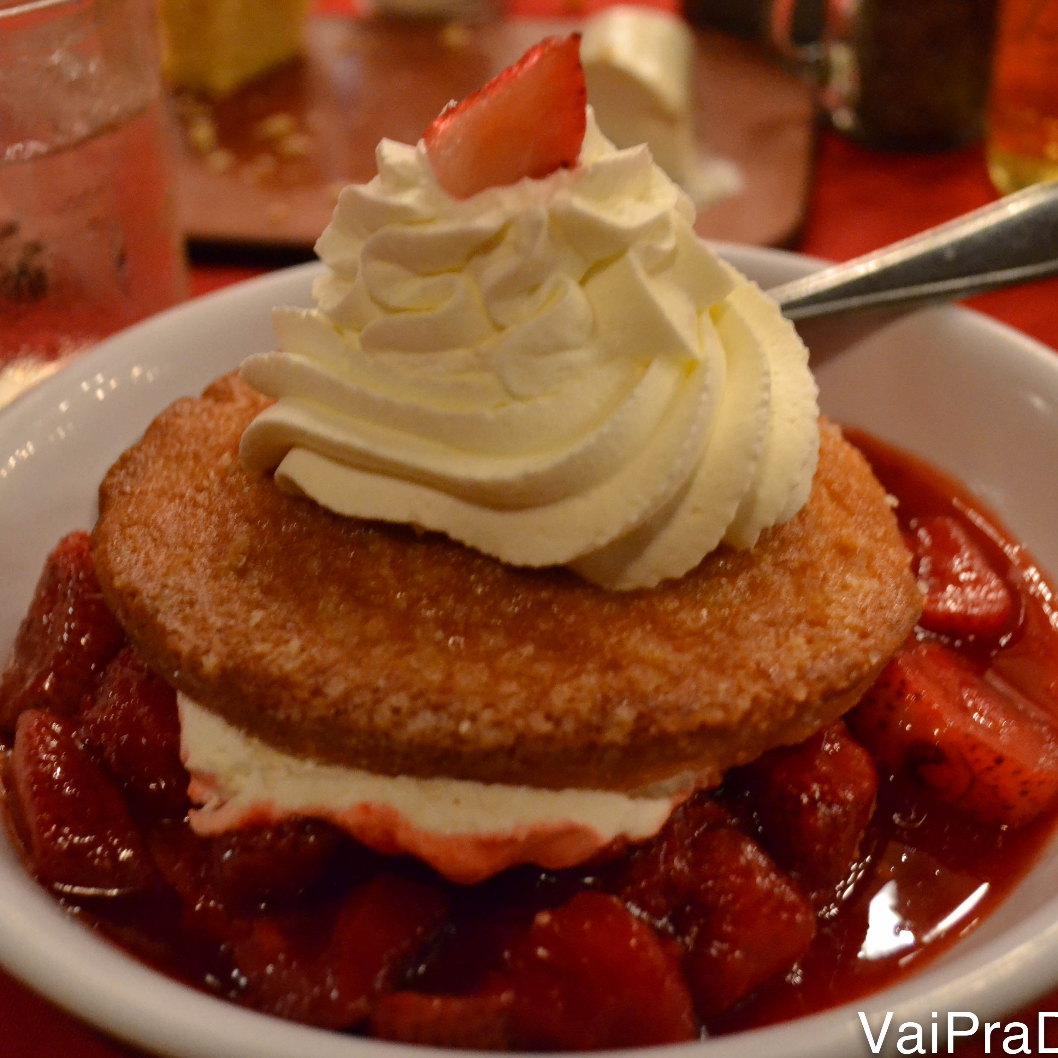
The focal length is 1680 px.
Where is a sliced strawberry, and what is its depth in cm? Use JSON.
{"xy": [961, 737], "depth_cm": 19.7}
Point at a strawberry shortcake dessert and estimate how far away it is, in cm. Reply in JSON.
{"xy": [531, 640], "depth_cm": 18.7}
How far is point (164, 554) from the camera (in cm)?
20.0
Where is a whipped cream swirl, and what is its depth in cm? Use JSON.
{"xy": [539, 374], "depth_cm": 19.2}
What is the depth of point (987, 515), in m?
0.242
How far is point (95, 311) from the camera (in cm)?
27.3
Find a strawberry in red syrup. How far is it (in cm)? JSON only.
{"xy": [338, 952], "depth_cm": 17.6}
